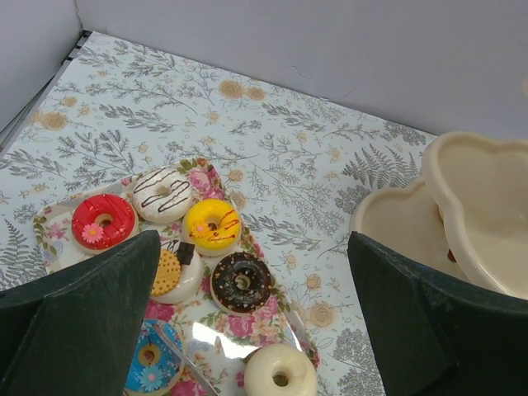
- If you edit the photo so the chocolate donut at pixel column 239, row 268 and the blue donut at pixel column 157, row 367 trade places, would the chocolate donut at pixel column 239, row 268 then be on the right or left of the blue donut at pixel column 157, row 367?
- left
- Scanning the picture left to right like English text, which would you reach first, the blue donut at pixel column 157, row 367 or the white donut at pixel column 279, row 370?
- the blue donut
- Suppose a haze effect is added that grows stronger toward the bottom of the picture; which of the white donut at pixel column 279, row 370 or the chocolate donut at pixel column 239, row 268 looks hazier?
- the white donut
